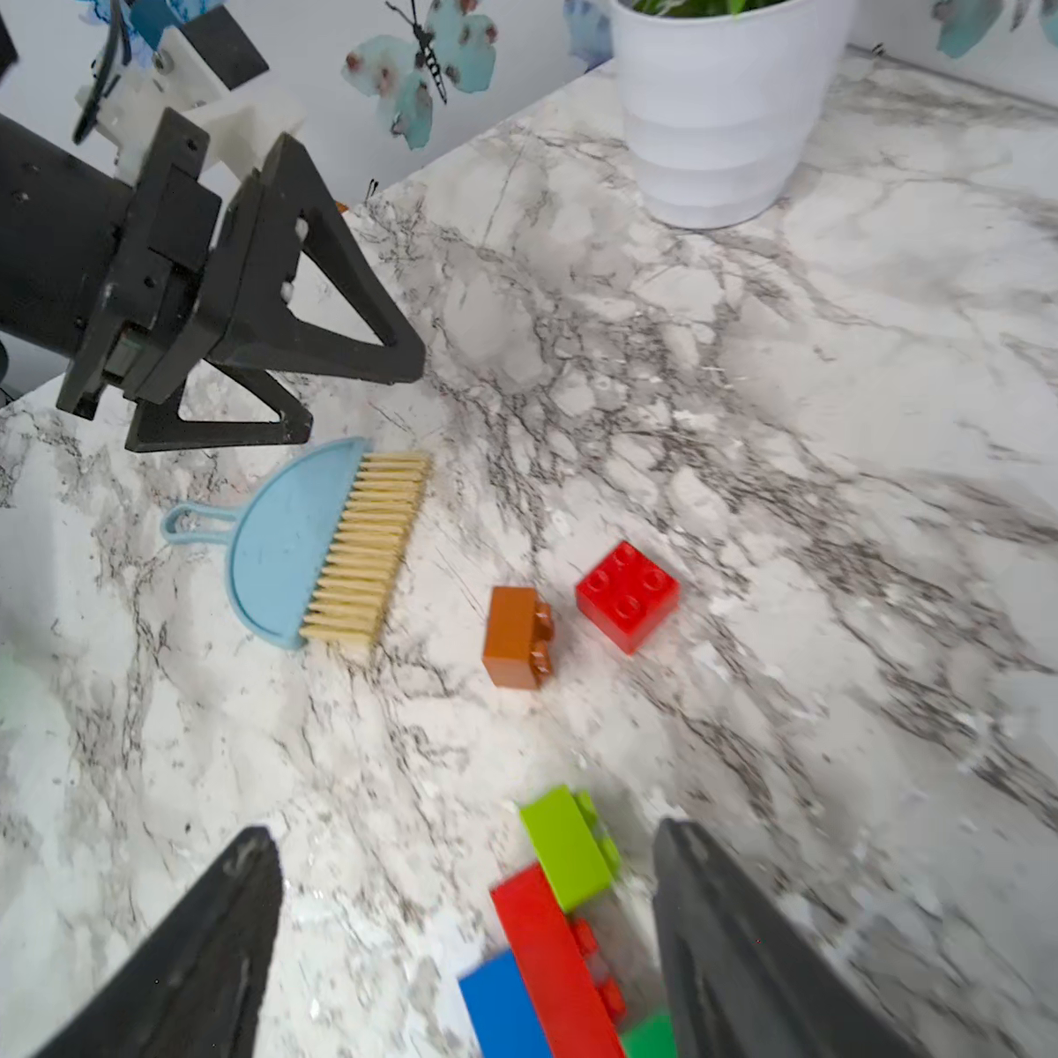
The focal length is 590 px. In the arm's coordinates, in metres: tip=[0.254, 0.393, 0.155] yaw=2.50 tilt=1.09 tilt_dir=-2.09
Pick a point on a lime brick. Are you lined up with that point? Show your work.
Lime brick: pixel (563, 847)
Where the gripper would land, going straight down: (535, 917)
Gap right in the picture: about 0.011 m
Gap up in the picture: about 0.018 m
Picture right, in the arm's axes = (cos(yaw), sin(yaw)) = (cos(2.50), sin(2.50)) = (-0.801, 0.598)
Picture up, in the arm's axes = (-sin(yaw), cos(yaw)) = (-0.598, -0.801)
Move = gap right * picture right + gap up * picture up = 0.011 * (-0.801, 0.598) + 0.018 * (-0.598, -0.801) = (-0.020, -0.008) m
New position = tip + move = (0.254, 0.393) + (-0.020, -0.008) = (0.234, 0.385) m
Distance to move = sqrt((-0.020)^2 + (-0.008)^2) = 0.022 m
Lined up (within 0.02 m)? 0.022 >= 0.02, so no
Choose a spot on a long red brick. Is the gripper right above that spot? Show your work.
Long red brick: pixel (555, 960)
Where the gripper would land, going straight down: (535, 917)
Gap right in the picture: about 0.006 m
Gap up in the picture: about -0.011 m
Picture right, in the arm's axes = (cos(yaw), sin(yaw)) = (cos(2.50), sin(2.50)) = (-0.801, 0.598)
Picture up, in the arm's axes = (-sin(yaw), cos(yaw)) = (-0.598, -0.801)
Move = gap right * picture right + gap up * picture up = 0.006 * (-0.801, 0.598) + (-0.011) * (-0.598, -0.801) = (0.002, 0.012) m
New position = tip + move = (0.254, 0.393) + (0.002, 0.012) = (0.256, 0.405) m
Distance to move = sqrt(0.002^2 + 0.012^2) = 0.012 m
Lined up (within 0.02 m)? 0.012 < 0.02, so yes
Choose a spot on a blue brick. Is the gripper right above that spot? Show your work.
Blue brick: pixel (505, 1006)
Where the gripper would land, going straight down: (535, 917)
Gap right in the picture: about -0.010 m
Gap up in the picture: about -0.021 m
Picture right, in the arm's axes = (cos(yaw), sin(yaw)) = (cos(2.50), sin(2.50)) = (-0.801, 0.598)
Picture up, in the arm's axes = (-sin(yaw), cos(yaw)) = (-0.598, -0.801)
Move = gap right * picture right + gap up * picture up = -0.010 * (-0.801, 0.598) + (-0.021) * (-0.598, -0.801) = (0.021, 0.011) m
New position = tip + move = (0.254, 0.393) + (0.021, 0.011) = (0.275, 0.404) m
Distance to move = sqrt(0.021^2 + 0.011^2) = 0.024 m
Lined up (within 0.02 m)? 0.024 >= 0.02, so no
